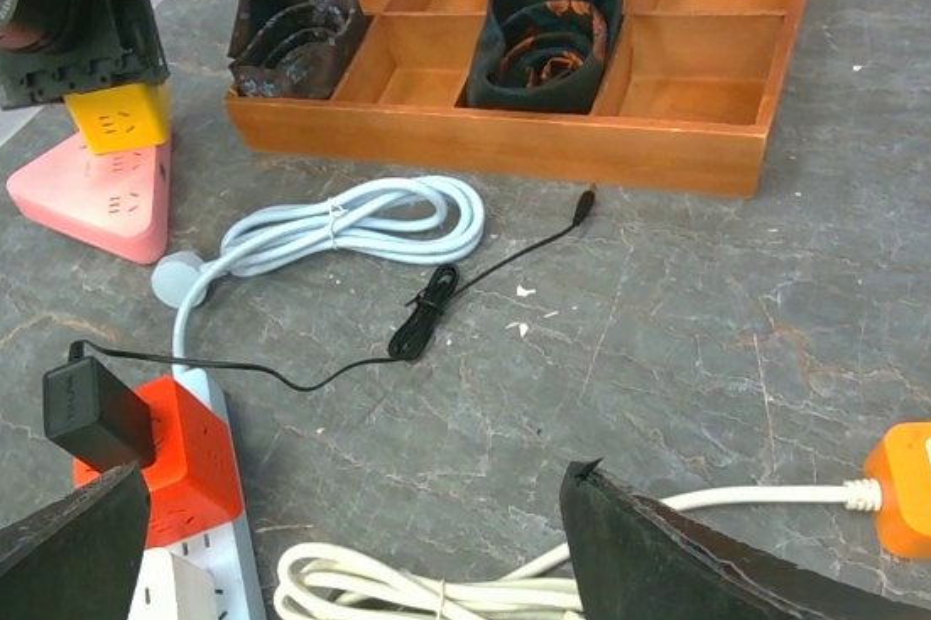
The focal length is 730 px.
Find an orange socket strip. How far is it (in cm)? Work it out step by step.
Position in the image: (193, 478)
Edge pixels: (183, 389), (195, 532)
Size in the image = sqrt((195 - 183)^2 + (532 - 389)^2) = 144 px
Real size ≈ 7.3 cm
Distance from the camera = focal length * real size / size in the image = 730 * 7.3 / 144 = 37.0 cm
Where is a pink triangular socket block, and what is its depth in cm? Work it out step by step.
Position in the image: (93, 196)
Edge pixels: (8, 191), (168, 203)
Size in the image = sqrt((168 - 8)^2 + (203 - 191)^2) = 160 px
Real size ≈ 12.3 cm
Distance from the camera = focal length * real size / size in the image = 730 * 12.3 / 160 = 56.1 cm
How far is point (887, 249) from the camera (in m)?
0.366
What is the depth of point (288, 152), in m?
0.535
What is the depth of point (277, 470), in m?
0.418
